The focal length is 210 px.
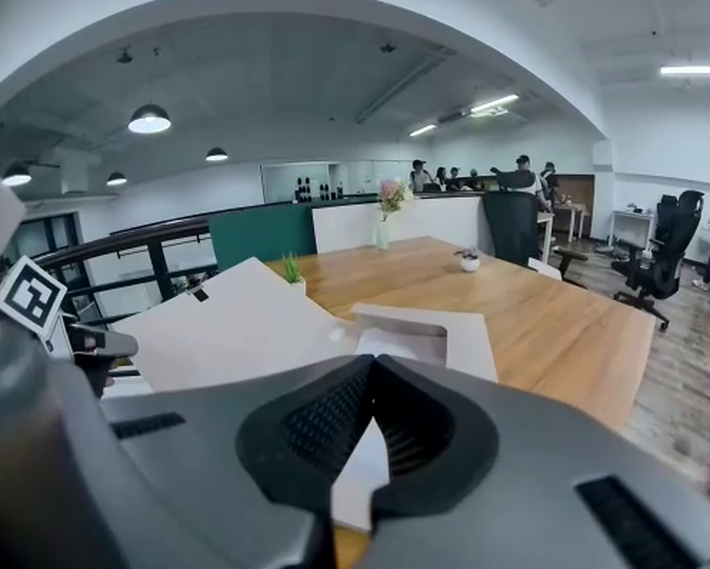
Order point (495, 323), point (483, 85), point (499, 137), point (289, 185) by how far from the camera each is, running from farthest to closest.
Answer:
point (289, 185) → point (499, 137) → point (483, 85) → point (495, 323)

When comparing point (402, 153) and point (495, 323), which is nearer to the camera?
point (495, 323)

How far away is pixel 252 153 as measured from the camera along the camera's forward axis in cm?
499.8

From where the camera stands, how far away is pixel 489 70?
7.546ft

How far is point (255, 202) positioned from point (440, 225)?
6.039 meters

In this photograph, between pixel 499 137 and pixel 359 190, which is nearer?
pixel 499 137

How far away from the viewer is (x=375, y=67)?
9.264 feet

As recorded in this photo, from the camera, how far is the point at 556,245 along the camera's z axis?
2924 mm

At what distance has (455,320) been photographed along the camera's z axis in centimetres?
31.9

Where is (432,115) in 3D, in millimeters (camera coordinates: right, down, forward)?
(2121, -4756, 4684)

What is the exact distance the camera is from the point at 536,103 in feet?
9.184

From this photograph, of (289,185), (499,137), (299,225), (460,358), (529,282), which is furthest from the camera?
(289,185)

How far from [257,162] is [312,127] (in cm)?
181.9

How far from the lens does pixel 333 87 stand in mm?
3574

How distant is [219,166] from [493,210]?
21.797ft

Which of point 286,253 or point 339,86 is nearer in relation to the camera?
point 286,253

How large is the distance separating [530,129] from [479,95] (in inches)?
58.66

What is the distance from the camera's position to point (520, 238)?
1.165 metres

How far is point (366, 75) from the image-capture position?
308.2 cm

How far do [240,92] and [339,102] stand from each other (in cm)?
240.1

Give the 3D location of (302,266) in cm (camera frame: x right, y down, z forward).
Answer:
(-20.0, -6.5, 80.9)

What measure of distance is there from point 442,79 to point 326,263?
4798 millimetres

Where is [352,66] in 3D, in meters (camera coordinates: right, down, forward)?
(-0.169, -3.978, 2.783)
